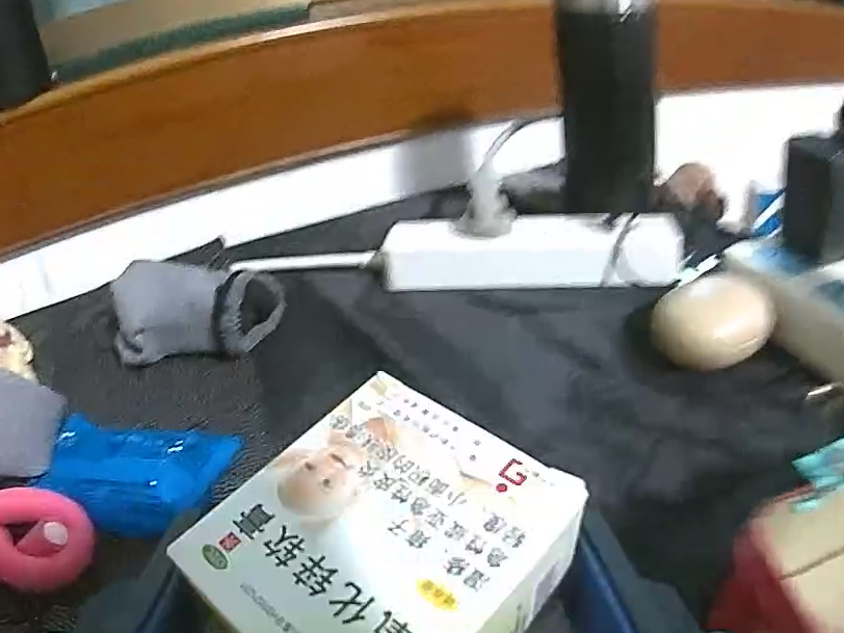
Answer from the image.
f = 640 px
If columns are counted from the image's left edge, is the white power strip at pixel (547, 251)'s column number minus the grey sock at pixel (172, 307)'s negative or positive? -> Positive
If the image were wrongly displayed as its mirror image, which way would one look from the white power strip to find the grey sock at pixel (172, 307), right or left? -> Right
